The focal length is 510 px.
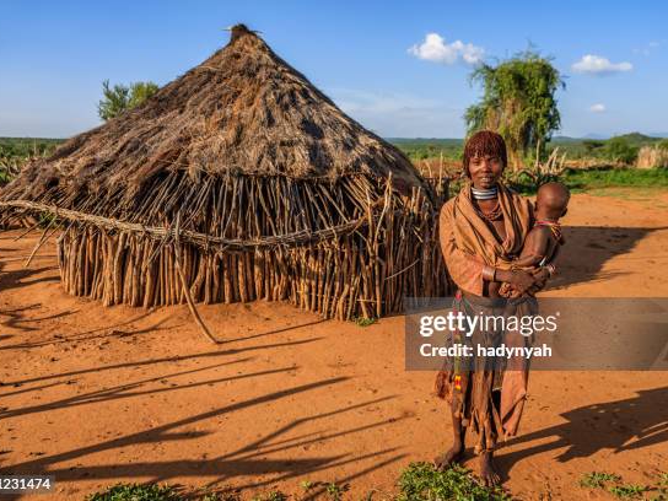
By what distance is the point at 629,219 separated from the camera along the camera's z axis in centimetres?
1115

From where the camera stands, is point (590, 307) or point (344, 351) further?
point (590, 307)

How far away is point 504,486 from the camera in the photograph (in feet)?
9.13

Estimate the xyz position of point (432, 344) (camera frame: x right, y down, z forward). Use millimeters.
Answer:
(937, 891, 4853)

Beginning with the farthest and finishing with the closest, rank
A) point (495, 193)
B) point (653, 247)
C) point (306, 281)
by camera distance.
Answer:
1. point (653, 247)
2. point (306, 281)
3. point (495, 193)

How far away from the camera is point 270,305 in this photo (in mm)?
5337

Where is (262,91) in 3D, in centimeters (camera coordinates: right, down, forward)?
(-85, -187, 604)

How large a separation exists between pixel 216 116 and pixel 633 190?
48.9ft

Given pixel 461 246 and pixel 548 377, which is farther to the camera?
pixel 548 377

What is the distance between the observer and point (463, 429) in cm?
292

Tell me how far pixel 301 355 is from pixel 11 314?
10.2 feet

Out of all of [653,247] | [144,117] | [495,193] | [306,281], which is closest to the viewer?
[495,193]

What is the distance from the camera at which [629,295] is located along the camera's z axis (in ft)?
19.4

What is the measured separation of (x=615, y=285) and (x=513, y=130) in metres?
18.3

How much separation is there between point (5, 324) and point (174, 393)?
2.37 m

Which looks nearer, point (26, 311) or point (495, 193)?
point (495, 193)

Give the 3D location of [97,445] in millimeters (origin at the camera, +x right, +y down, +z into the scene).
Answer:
(-1434, 1181, 3120)

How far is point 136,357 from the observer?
4368 mm

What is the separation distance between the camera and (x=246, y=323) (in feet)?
16.6

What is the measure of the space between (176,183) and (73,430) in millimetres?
2790

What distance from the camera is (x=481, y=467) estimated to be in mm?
2811

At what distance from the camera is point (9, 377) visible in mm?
3995

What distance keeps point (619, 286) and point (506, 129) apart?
60.4ft
